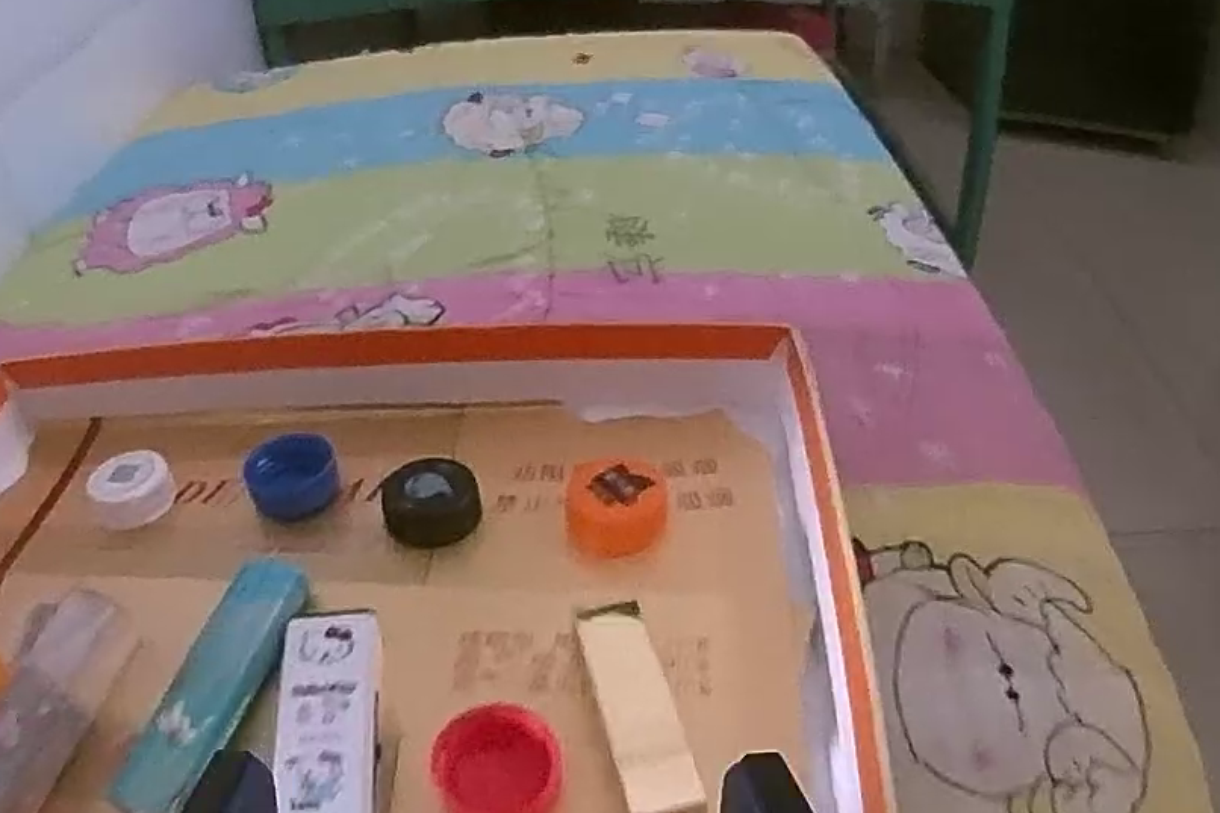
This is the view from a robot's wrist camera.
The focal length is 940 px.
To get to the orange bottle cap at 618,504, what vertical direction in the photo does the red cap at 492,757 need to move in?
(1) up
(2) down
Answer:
1
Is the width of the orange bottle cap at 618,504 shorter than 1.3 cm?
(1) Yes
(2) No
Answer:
2
